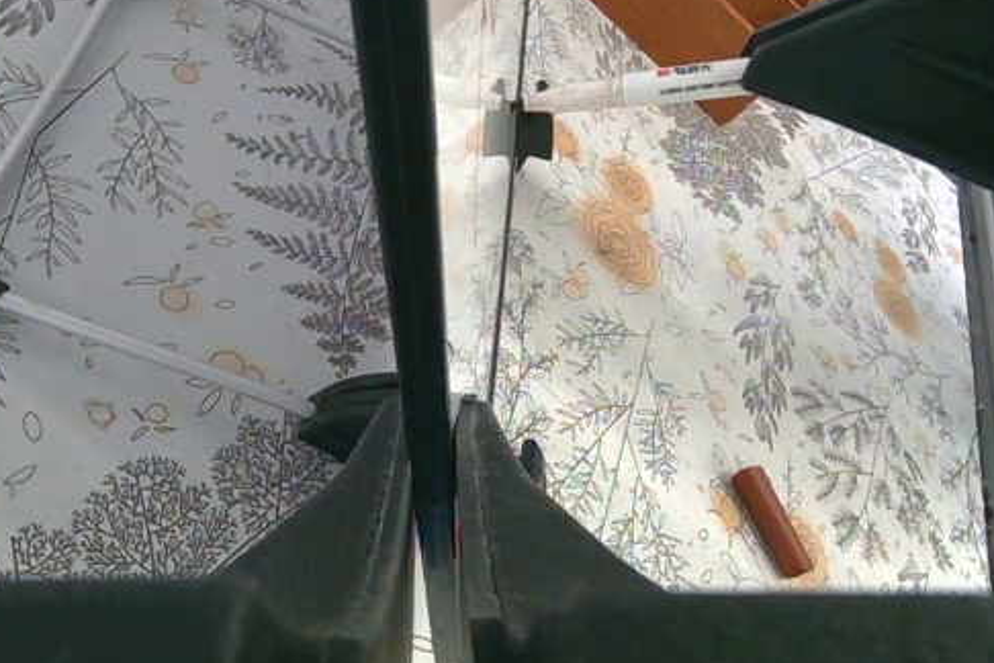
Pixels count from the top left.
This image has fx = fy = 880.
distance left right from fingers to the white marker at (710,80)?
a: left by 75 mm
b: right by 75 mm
b
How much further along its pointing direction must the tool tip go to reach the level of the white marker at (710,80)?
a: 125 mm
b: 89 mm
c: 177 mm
a
